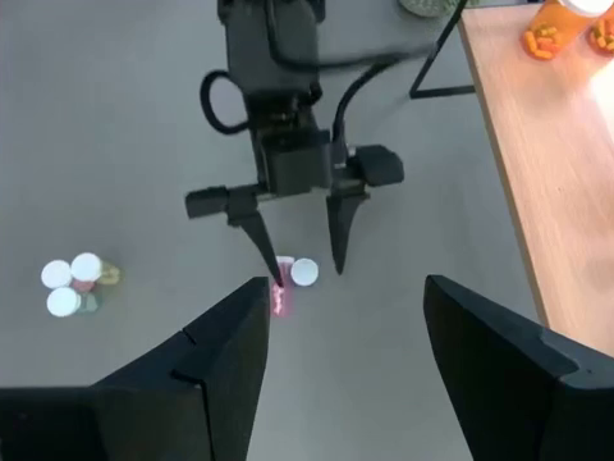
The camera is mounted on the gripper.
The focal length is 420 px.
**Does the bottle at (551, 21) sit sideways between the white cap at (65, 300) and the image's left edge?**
no

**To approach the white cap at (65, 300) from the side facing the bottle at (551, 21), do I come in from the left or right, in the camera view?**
right

